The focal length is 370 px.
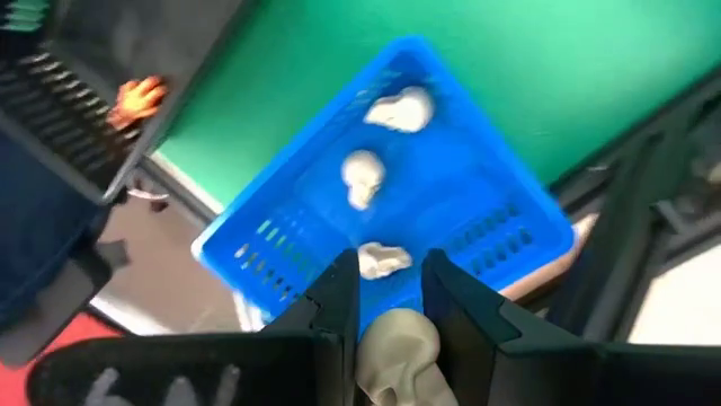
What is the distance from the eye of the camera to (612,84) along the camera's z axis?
8.36 inches

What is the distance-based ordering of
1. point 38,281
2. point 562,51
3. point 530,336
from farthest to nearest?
point 38,281 → point 562,51 → point 530,336

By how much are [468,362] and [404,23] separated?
0.671 feet

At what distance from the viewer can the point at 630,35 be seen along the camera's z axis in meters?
0.200

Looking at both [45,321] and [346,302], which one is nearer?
[346,302]

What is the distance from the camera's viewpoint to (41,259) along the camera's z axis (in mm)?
475

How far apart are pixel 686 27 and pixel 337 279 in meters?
0.239

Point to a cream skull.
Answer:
(395,345)

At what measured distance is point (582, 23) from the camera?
0.664 ft

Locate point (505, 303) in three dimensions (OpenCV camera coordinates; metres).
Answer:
(0.028, 0.020, 0.072)

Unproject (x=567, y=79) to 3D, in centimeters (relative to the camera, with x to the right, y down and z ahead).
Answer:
(12.3, -7.4, 21.6)

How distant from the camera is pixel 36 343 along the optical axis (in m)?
0.596

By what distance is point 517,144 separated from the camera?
9.36 inches

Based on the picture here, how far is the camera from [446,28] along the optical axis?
0.714 ft

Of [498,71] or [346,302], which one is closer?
[346,302]

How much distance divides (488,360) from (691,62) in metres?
0.235

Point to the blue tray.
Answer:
[451,147]

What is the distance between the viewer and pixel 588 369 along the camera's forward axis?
1.61 inches
